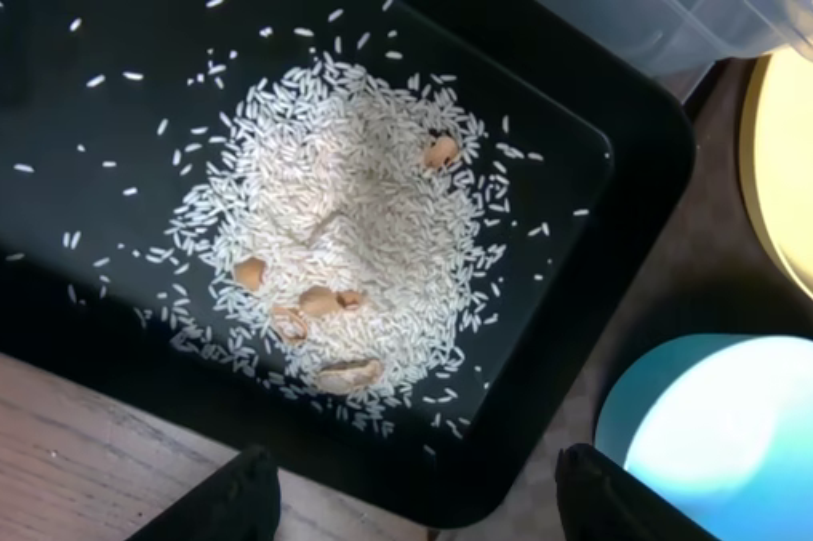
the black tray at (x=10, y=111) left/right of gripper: left
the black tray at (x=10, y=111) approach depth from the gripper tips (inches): 5.0
